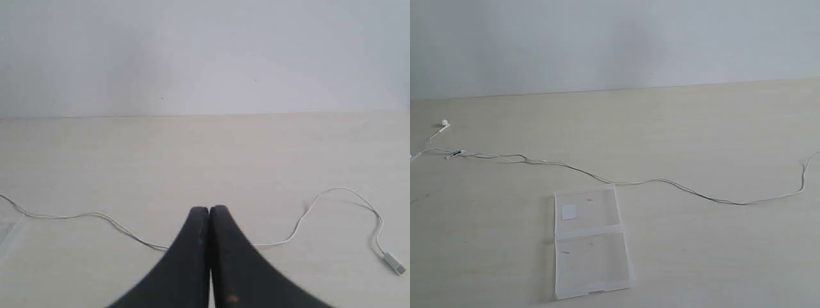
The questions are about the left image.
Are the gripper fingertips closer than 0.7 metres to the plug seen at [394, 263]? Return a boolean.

True

